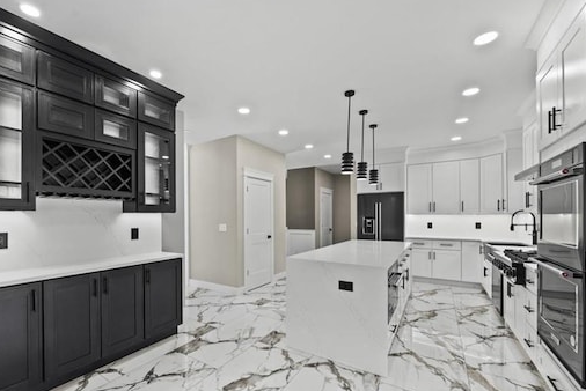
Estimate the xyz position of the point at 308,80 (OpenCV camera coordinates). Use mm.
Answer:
(140, -1175, 3107)

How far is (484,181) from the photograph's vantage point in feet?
17.9

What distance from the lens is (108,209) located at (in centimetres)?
269

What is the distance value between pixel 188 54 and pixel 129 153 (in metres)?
1.04

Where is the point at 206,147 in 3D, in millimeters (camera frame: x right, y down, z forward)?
(-1550, -830, 5082)

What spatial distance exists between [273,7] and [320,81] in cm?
118

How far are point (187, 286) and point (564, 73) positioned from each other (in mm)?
5246

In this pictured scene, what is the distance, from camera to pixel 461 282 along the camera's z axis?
5406 mm

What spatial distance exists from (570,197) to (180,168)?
11.3 ft

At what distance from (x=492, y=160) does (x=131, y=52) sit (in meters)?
5.71

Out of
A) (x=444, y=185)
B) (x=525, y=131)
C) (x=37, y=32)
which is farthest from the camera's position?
(x=444, y=185)

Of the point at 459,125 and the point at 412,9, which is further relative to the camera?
the point at 459,125

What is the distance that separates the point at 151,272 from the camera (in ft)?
8.58

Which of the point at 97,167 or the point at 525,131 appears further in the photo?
the point at 525,131

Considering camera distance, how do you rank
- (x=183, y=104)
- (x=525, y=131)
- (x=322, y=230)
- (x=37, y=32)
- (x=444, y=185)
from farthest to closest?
(x=322, y=230) > (x=444, y=185) > (x=525, y=131) > (x=183, y=104) > (x=37, y=32)

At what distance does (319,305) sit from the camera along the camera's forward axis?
8.38 feet

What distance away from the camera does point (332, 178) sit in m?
8.94

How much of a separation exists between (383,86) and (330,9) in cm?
139

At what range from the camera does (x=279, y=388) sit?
2.05m

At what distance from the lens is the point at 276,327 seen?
3212 mm

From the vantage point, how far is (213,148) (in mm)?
4997

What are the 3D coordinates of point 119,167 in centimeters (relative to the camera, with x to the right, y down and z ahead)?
(-162, -26, 259)

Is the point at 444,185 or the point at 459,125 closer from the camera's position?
the point at 459,125
